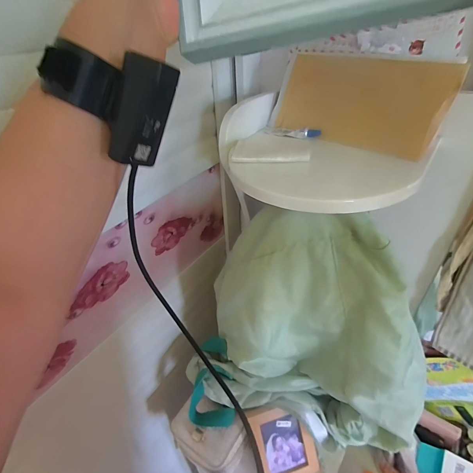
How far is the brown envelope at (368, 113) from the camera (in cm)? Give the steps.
Edge pixels: (286, 73), (447, 112)
Actual size ≈ 22.3 cm
Apparent size = √((447 − 286)² + (112 − 73)²) = 166 px
Focal length ≈ 290 px
Depth = focal length × actual size / apparent size = 290 × 22.3 / 166 = 39.0 cm
